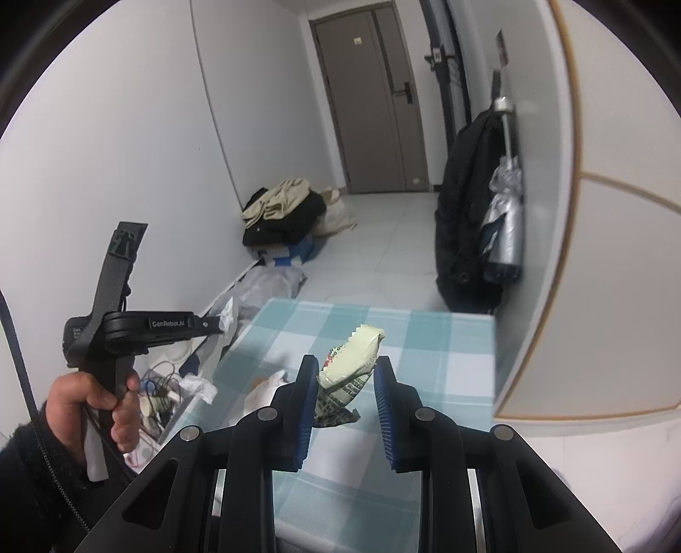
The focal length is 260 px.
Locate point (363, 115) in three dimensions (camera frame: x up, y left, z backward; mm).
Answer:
(1686, -152, -2053)

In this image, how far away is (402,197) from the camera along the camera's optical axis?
89.41 inches

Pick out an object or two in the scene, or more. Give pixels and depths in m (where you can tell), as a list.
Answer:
- tablecloth (430, 340): 0.385 m
- silver umbrella (504, 229): 0.374 m
- grey plastic bag (266, 284): 1.186 m
- black coat (462, 220): 0.463 m
- pale green snack wrapper (354, 354): 0.111 m
- white bag (228, 312)

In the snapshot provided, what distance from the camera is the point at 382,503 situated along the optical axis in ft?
0.703

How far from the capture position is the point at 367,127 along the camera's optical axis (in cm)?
211.6

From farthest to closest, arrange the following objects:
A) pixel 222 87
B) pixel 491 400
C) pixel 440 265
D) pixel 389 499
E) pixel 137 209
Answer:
1. pixel 222 87
2. pixel 137 209
3. pixel 440 265
4. pixel 491 400
5. pixel 389 499

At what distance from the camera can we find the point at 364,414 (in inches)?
12.26

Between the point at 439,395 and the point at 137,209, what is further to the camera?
the point at 137,209

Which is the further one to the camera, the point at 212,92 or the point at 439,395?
the point at 212,92

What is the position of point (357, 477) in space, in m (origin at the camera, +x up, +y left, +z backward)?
(-0.208, -0.012, -0.246)

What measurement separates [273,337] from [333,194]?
4.957 ft

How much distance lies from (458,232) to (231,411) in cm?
51.9

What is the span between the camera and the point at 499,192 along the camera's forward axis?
37.3 centimetres

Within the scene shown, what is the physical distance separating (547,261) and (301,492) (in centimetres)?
42.3

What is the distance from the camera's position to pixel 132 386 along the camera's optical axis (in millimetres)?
147

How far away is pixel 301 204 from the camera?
4.459ft

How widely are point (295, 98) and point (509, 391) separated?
2336 mm

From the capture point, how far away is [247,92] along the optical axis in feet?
3.987
